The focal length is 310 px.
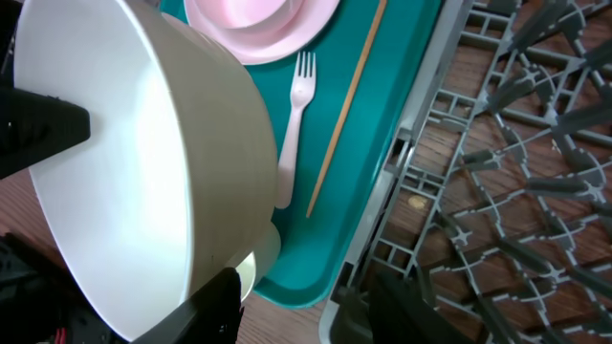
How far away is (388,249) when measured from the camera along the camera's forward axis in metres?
0.282

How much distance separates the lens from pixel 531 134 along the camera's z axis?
25.4 centimetres

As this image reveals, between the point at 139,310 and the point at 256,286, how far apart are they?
0.215m

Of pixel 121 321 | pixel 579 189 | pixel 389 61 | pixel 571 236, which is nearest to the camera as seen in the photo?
pixel 121 321

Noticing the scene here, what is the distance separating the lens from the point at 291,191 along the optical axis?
1.041ft

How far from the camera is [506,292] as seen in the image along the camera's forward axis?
250 millimetres

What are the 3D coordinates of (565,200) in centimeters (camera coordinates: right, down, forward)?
(21.1, 2.4, 24.7)

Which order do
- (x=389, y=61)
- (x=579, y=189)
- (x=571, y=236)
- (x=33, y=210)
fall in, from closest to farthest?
(x=579, y=189), (x=571, y=236), (x=389, y=61), (x=33, y=210)

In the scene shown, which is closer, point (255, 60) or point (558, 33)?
point (558, 33)

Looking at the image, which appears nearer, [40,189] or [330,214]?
[40,189]

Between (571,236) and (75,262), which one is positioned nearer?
(75,262)

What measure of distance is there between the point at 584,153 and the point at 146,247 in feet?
0.989

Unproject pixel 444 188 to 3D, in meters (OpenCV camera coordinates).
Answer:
(0.121, 0.015, 0.265)

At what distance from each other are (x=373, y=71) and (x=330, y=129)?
7.0 centimetres

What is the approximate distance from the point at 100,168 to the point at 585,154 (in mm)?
320

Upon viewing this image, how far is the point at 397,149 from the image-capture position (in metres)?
0.210

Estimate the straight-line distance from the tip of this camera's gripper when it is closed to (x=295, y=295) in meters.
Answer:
0.239

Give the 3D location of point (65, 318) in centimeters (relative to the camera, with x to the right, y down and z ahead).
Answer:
(-29.5, 18.3, 38.1)

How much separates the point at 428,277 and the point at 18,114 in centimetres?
27.3

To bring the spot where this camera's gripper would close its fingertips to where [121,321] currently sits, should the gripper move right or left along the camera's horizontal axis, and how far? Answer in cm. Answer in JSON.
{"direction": "left", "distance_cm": 7.0}

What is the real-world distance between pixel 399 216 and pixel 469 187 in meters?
0.066

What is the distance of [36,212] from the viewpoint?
44.1 centimetres

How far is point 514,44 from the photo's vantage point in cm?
24.7

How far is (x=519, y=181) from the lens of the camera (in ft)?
0.837

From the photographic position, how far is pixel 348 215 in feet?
0.993

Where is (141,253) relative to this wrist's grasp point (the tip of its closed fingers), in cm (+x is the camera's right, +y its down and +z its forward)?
(-7.8, 0.5, 5.3)

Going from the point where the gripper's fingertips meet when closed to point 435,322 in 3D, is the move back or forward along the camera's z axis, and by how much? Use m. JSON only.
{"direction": "back", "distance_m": 0.033}
